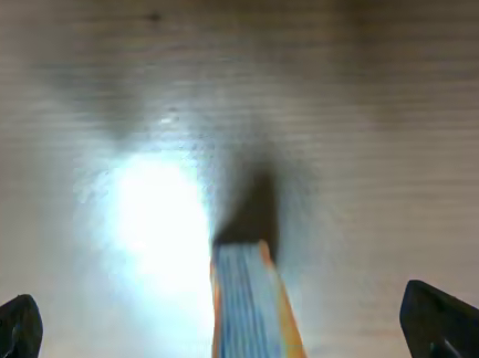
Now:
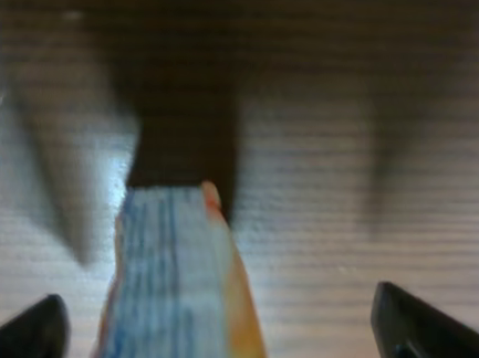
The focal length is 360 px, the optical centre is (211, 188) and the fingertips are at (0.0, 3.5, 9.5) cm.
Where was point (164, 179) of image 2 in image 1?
[235, 234]
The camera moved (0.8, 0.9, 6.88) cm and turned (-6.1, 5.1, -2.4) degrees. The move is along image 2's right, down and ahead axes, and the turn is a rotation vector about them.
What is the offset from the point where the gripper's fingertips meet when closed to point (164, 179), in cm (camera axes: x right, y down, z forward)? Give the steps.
Same point in image 1: (235, 234)
Lens distortion: small
With the camera's turn undone = (235, 234) rotated by (6.1, -5.1, 2.4) degrees = (202, 196)
Parallax in x = 202 - 164 = 38 px
Pixels from centre = 202 - 211 = -9 px
Depth = (focal length * move right - pixels from centre * move ahead) / parallax = (360 * 0.8 - (-9) * 6.88) / 38 = (288 - (-61.92)) / 38 = 349.92 / 38 = 9.2 cm
Right of the camera = (x - centre x) * depth / focal length = (164 - 211) * 9.2 / 360 = -1.2 cm
Down from the camera = (y - centre y) * depth / focal length = (179 - 188) * 9.2 / 360 = -0.2 cm
Offset = (right, down, depth) - fingertips = (-1.2, -0.2, 9.2) - (0.0, 3.5, 9.5) = (-1.2, -3.7, -0.3) cm
Would closing now pinch that exact spot? no
